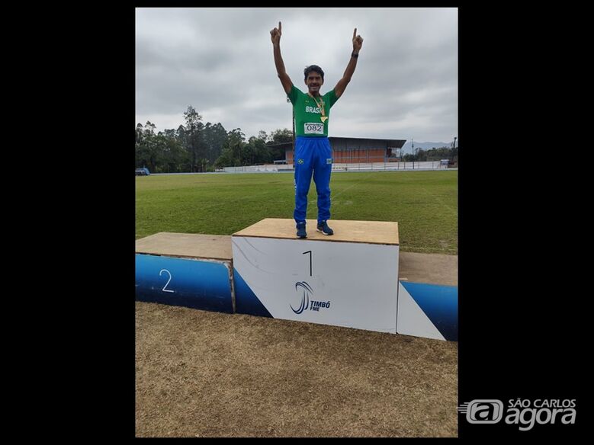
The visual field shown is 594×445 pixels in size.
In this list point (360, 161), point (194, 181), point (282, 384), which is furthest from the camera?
point (360, 161)

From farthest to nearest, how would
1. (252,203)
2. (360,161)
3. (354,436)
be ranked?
(360,161), (252,203), (354,436)

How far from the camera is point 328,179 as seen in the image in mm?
3262

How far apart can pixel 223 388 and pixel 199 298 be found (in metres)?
1.35

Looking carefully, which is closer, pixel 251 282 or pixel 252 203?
pixel 251 282

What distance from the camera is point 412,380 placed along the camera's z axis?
85.5 inches

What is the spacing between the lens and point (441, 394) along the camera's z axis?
2.04 m

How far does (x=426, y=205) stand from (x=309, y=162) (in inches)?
307

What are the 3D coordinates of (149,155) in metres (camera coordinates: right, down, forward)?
(-28.96, -13.23, 58.71)

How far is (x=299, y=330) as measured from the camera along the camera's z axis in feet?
9.52

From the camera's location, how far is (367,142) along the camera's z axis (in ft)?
195

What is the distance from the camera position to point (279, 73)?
9.90 ft

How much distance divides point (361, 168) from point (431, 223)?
39.8 meters

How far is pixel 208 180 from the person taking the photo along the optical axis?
94.2 feet

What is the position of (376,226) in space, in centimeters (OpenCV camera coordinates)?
(91, 5, 345)

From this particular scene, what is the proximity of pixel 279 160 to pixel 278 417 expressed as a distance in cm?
7215

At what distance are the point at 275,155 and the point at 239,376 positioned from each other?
72.5 metres

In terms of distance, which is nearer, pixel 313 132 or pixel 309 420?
pixel 309 420

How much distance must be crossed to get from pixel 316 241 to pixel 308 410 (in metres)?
1.41

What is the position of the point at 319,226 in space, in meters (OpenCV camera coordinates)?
(0.24, 0.04, 3.27)

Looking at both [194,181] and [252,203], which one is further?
[194,181]

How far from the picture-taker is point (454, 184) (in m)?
17.7

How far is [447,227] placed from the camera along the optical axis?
6.61m
